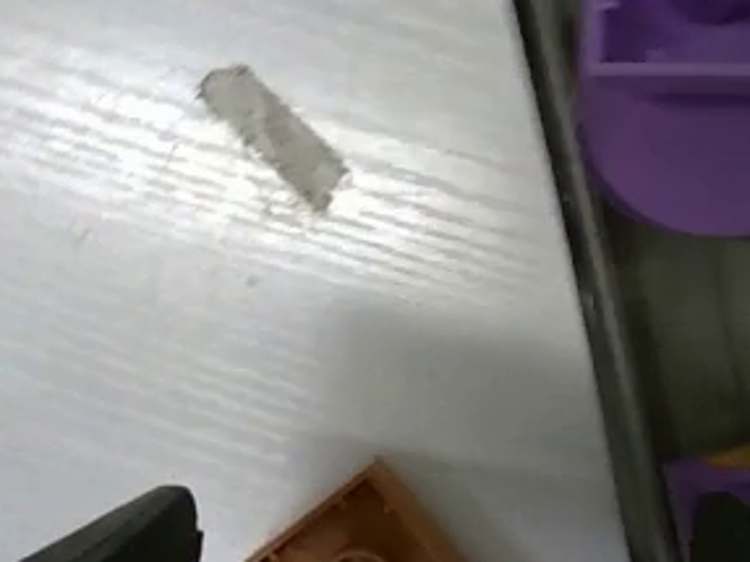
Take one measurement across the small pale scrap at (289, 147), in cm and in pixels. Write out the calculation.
Real size: about 2.9 cm
Endpoints: (210, 70), (332, 189)
Apparent size = sqrt((332 - 210)^2 + (189 - 70)^2) = 170 px
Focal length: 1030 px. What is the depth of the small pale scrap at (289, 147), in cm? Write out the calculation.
Distance from the camera = focal length * real size / apparent size = 1030 * 2.9 / 170 = 17.6 cm
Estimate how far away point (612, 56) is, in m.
0.118
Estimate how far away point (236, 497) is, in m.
0.189
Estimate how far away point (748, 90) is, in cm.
12.1
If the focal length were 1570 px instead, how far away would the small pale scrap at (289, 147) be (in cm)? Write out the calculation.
Distance from the camera = focal length * real size / apparent size = 1570 * 2.9 / 170 = 26.8 cm
